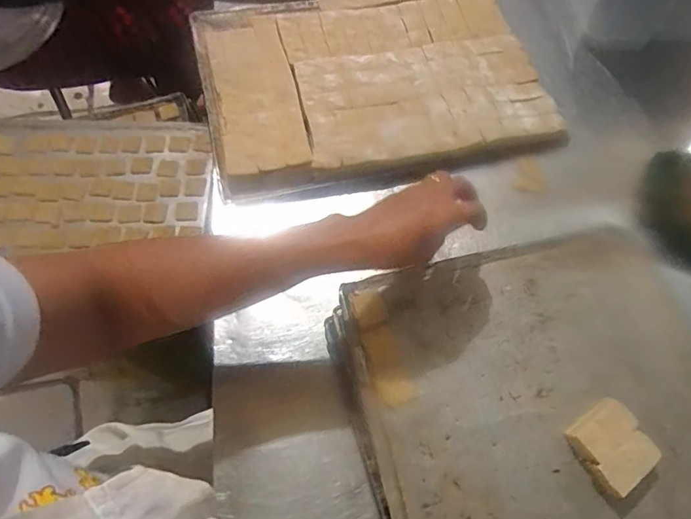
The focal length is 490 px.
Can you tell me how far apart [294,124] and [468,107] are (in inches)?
8.72

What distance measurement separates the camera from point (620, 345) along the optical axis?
1.520ft

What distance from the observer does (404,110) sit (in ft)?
2.009

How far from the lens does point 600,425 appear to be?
40.9 cm

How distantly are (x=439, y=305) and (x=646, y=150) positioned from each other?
15.05 inches

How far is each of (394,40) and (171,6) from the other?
61.4 centimetres

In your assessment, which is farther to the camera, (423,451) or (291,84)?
(291,84)

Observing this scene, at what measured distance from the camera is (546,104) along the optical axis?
0.615m

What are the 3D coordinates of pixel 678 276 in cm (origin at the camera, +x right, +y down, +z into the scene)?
(37.6, 1.9, 51.3)

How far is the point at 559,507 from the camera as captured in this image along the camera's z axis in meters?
0.409

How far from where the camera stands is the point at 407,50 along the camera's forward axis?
655 millimetres

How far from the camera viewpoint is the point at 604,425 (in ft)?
1.340

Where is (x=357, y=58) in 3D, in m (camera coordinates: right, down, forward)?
(0.018, -0.268, 0.643)

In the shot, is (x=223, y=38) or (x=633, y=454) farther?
(x=223, y=38)

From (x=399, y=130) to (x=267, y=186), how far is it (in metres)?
0.174

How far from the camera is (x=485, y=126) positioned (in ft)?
1.954

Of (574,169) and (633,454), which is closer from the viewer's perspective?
(633,454)

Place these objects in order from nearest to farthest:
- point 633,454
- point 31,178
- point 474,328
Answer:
point 633,454
point 474,328
point 31,178

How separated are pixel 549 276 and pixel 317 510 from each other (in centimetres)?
32.1

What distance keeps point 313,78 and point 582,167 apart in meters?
0.369

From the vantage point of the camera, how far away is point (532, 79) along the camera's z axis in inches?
24.87

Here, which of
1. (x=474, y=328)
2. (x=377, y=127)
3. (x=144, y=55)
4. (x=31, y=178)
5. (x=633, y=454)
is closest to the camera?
(x=633, y=454)

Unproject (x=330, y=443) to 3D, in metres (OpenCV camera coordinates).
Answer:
(-0.012, 0.170, 0.457)
